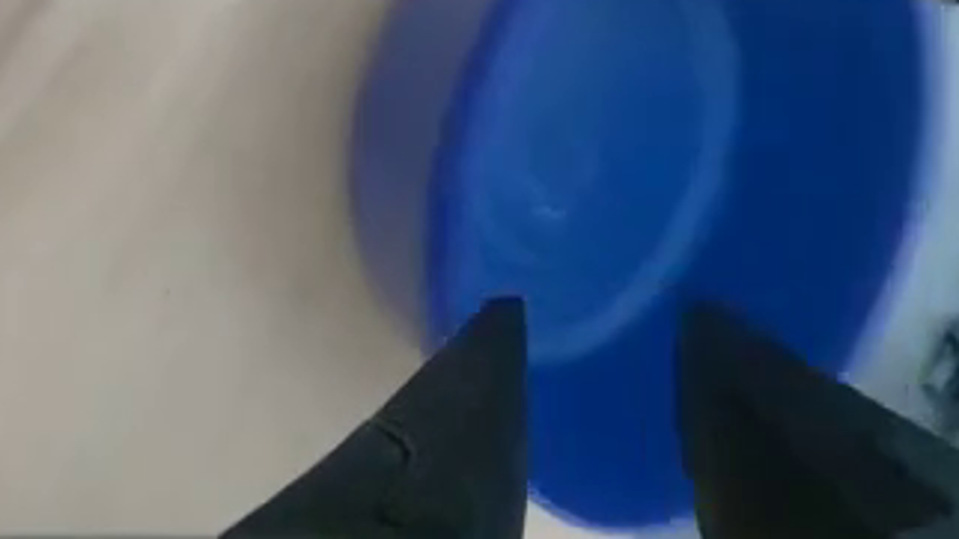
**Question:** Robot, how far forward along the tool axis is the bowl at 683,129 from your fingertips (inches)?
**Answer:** 4.2 in

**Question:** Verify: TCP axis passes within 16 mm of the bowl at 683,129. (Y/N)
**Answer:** N

